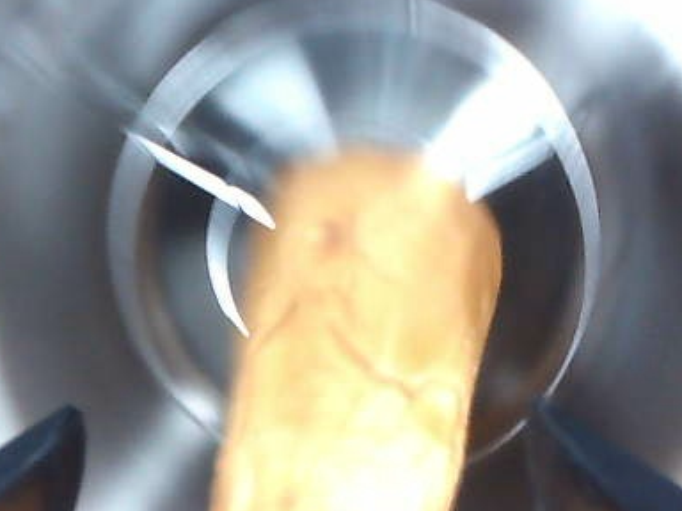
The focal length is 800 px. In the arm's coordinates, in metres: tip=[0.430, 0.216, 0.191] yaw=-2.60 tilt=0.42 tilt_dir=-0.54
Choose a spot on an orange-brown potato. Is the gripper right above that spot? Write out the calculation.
Orange-brown potato: pixel (352, 403)
Spot straight below the gripper: (331, 404)
Error right in the image: about 0.004 m
Error up in the image: about 0.000 m
Image right, in the arm's axes = (cos(yaw), sin(yaw)) = (cos(-2.60), sin(-2.60)) = (-0.857, -0.516)
Image up, in the arm's axes = (-sin(yaw), cos(yaw)) = (0.516, -0.857)
Move = error right * image right + error up * image up = 0.004 * (-0.857, -0.516) + 0.000 * (0.516, -0.857) = (-0.003, -0.002) m
Goal = tip + move = (0.430, 0.216) + (-0.003, -0.002) = (0.427, 0.214) m
Distance to move = sqrt((-0.003)^2 + (-0.002)^2) = 0.004 m
Lined up (within 0.02 m)? 0.004 < 0.02, so yes
